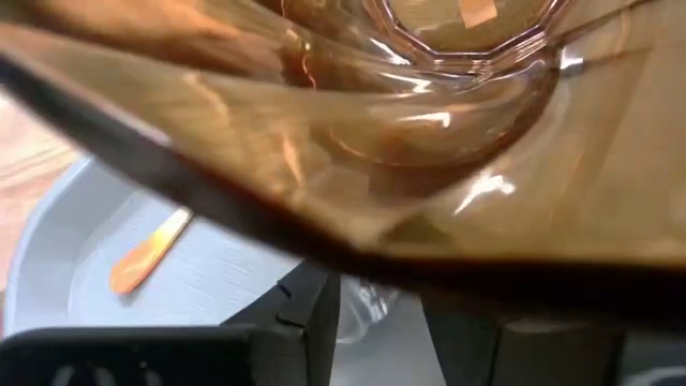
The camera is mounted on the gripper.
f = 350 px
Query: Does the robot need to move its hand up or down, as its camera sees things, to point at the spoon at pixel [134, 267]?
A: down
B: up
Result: A
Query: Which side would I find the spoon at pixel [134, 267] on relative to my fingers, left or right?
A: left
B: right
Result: A
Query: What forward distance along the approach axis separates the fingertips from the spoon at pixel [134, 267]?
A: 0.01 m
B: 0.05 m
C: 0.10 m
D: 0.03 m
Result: B
